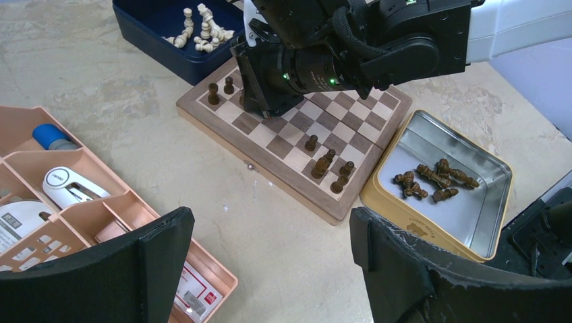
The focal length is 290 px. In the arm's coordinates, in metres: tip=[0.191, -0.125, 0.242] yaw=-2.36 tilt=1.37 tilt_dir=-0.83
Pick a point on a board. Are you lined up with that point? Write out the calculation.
Board: at (352, 122)
Going straight down, the gripper lands at: (244, 282)
Gap right in the image ≈ 0.152 m
Gap up in the image ≈ 0.240 m
Image right, in the arm's axes = (cos(yaw), sin(yaw)) = (cos(-2.36), sin(-2.36)) = (-0.710, -0.704)
Image up, in the arm's axes = (-sin(yaw), cos(yaw)) = (0.704, -0.710)
Move = gap right × image right + gap up × image up = 0.152 × (-0.710, -0.704) + 0.240 × (0.704, -0.710) = (0.061, -0.277) m
New position = tip + move = (0.191, -0.125) + (0.061, -0.277) = (0.252, -0.402) m
Length of the move = √(0.061² + (-0.277)²) = 0.284 m
Lined up (within 0.02 m)? 0.284 ≥ 0.02, so no
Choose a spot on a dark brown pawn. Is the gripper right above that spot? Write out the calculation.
Dark brown pawn: at (213, 87)
Going straight down, the gripper lands at: (244, 282)
Gap right in the image ≈ -0.065 m
Gap up in the image ≈ 0.242 m
Image right, in the arm's axes = (cos(yaw), sin(yaw)) = (cos(-2.36), sin(-2.36)) = (-0.710, -0.704)
Image up, in the arm's axes = (-sin(yaw), cos(yaw)) = (0.704, -0.710)
Move = gap right × image right + gap up × image up = -0.065 × (-0.710, -0.704) + 0.242 × (0.704, -0.710) = (0.217, -0.126) m
New position = tip + move = (0.191, -0.125) + (0.217, -0.126) = (0.408, -0.251) m
Length of the move = √(0.217² + (-0.126)²) = 0.251 m
Lined up (within 0.02 m)? 0.251 ≥ 0.02, so no
